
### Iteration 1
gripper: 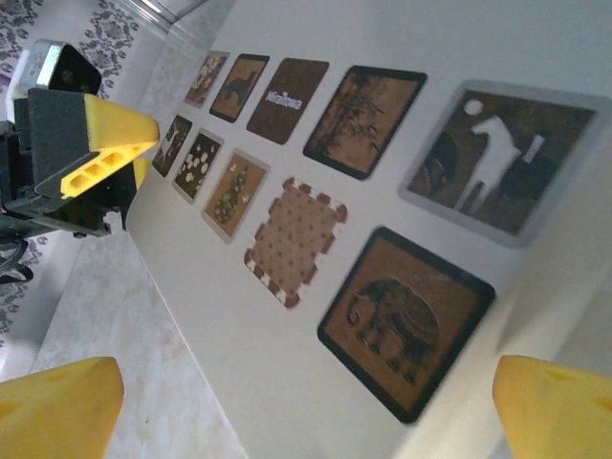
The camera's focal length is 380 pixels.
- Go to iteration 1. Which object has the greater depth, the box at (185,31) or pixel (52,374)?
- The box at (185,31)

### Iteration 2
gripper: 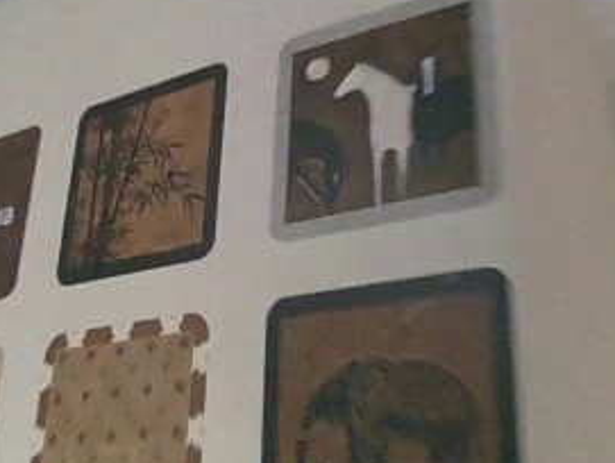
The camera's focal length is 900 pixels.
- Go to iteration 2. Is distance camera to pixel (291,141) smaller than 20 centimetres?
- Yes
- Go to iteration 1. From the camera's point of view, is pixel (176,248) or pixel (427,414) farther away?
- Pixel (176,248)
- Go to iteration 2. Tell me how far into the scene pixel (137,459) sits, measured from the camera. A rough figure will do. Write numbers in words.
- Fifteen centimetres
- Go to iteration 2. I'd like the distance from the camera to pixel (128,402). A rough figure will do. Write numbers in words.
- Fifteen centimetres
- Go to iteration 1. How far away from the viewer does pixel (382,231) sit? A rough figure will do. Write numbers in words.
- Eleven centimetres
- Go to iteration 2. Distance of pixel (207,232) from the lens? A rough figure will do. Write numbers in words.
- Sixteen centimetres
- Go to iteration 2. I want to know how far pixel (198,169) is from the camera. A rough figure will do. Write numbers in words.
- Sixteen centimetres
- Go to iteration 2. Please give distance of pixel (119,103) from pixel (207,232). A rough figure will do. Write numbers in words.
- Four centimetres
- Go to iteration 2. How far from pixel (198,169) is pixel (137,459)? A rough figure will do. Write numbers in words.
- Five centimetres
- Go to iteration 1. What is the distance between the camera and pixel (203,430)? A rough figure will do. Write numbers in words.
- Twenty-seven centimetres
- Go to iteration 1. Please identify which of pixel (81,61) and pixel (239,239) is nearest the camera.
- Pixel (239,239)
